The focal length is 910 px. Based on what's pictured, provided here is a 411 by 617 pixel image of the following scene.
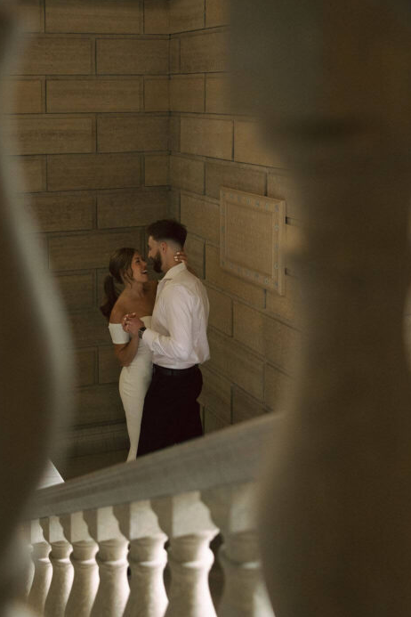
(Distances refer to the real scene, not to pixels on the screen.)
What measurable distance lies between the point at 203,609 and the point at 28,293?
953mm

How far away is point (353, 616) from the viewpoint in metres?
0.57

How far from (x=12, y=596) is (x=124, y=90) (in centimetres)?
747

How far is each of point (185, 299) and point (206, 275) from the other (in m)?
1.72

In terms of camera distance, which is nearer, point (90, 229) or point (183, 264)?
point (183, 264)

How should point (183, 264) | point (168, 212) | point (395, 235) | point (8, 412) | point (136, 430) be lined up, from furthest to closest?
point (168, 212) → point (136, 430) → point (183, 264) → point (395, 235) → point (8, 412)

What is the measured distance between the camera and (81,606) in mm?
2279

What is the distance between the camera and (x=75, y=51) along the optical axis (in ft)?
24.6

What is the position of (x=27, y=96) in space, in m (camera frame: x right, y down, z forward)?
(-1.46, -1.74, 7.45)

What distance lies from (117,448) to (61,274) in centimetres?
164

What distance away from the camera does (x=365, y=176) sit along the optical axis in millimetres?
529

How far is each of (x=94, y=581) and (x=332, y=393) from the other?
1.83m

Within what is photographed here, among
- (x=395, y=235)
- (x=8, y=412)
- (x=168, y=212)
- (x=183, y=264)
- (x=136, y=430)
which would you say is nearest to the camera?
(x=8, y=412)

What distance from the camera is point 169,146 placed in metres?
7.87

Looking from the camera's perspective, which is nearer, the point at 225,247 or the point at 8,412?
the point at 8,412

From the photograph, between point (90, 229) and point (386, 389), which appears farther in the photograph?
point (90, 229)

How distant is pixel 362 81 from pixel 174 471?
72 cm

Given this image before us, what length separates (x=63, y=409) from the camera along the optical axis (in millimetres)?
492

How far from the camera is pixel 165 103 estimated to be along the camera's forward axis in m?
7.81

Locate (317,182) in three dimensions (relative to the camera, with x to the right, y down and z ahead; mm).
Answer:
(66, -74, 536)

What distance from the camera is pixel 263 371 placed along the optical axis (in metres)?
6.32

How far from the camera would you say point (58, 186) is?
24.8ft

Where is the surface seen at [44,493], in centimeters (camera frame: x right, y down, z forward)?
(-32, 36, 180)
